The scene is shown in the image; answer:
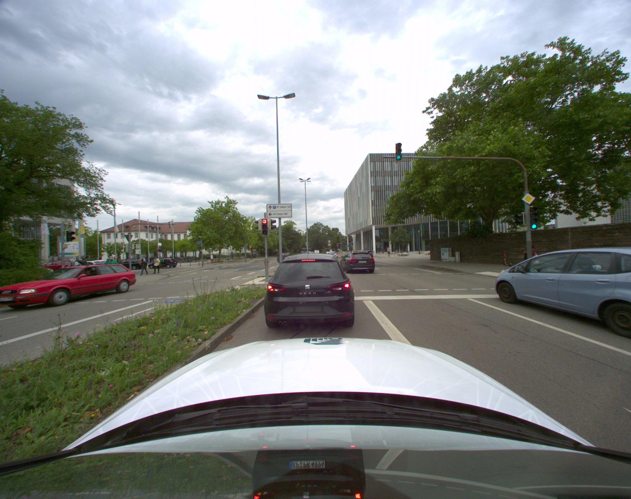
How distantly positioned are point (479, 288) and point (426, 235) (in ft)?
204

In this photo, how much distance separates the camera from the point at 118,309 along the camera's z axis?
7.15 metres

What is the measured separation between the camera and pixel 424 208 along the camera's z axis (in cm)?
2371

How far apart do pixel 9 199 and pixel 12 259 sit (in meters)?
6.87

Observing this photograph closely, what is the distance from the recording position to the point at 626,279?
12.8 feet

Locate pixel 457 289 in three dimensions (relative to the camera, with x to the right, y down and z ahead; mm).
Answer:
(4969, 1477, 8538)

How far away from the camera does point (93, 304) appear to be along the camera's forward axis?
27.6 feet

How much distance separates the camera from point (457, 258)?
71.1ft

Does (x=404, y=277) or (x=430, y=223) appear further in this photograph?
(x=430, y=223)

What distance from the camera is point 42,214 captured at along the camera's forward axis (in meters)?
19.9

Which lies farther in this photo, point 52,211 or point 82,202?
point 82,202

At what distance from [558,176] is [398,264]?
13.9 metres

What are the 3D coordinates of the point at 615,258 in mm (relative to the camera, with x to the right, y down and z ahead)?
(5571, 188, 4446)

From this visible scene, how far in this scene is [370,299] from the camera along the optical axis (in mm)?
7014

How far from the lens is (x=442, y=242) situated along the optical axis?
79.7ft

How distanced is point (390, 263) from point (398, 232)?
24797 millimetres

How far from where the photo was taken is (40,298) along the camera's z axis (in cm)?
852

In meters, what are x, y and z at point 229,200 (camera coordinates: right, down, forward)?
(-17.72, -9.18, 46.17)

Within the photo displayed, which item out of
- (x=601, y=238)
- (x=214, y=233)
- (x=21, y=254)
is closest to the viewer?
(x=601, y=238)

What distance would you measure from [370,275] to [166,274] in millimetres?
20116

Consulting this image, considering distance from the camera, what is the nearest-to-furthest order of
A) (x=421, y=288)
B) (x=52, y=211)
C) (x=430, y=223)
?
(x=421, y=288) < (x=52, y=211) < (x=430, y=223)

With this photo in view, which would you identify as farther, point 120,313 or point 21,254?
point 21,254

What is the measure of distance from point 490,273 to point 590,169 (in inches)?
369
